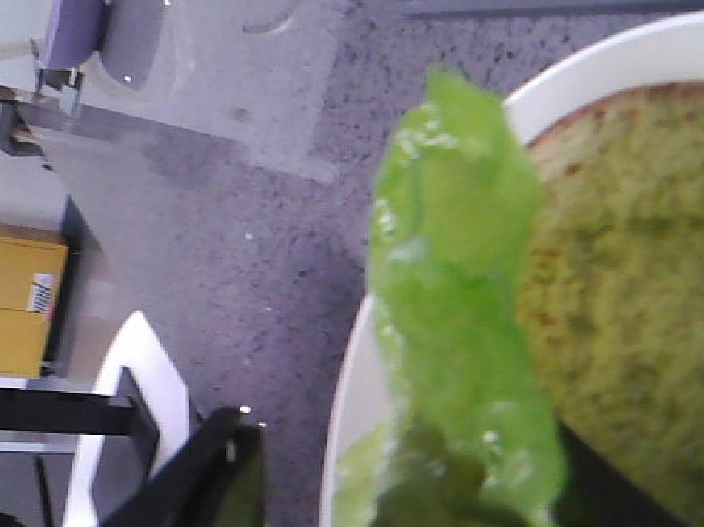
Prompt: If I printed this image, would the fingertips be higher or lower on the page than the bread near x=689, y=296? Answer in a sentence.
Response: The fingertips are lower in the image.

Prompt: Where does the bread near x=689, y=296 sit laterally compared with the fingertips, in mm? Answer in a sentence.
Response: Seen from the wrist camera, the bread near x=689, y=296 is offset from the fingertips by 54 mm right.

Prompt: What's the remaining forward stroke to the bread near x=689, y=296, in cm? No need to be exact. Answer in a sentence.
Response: In the pointing direction, the distance still to close between the jaws and the bread near x=689, y=296 is 2 cm.

